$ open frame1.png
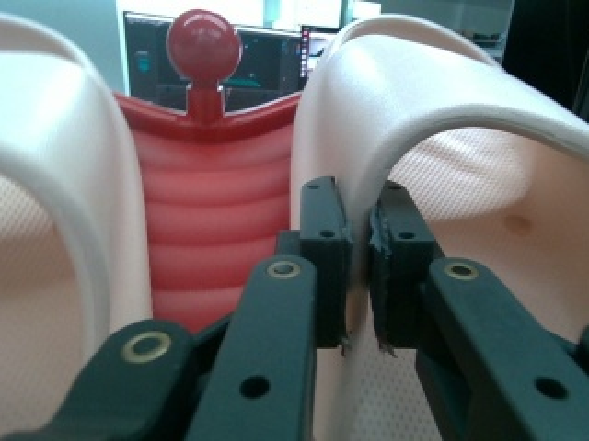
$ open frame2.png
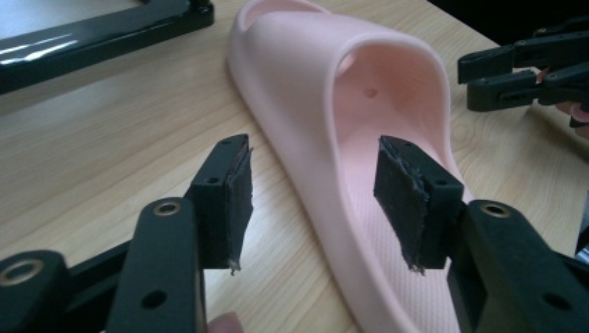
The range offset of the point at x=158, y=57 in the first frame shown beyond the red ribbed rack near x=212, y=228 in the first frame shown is one hundred eleven centimetres.
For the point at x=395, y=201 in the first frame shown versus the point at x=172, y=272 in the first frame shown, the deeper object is the point at x=172, y=272 in the first frame shown.
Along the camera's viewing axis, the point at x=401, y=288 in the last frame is fifteen centimetres out.
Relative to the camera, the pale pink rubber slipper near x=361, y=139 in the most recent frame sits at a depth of twenty-one centimetres.
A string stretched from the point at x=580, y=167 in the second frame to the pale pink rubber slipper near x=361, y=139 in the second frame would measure twenty-one centimetres.
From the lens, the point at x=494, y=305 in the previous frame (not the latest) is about six centimetres away.
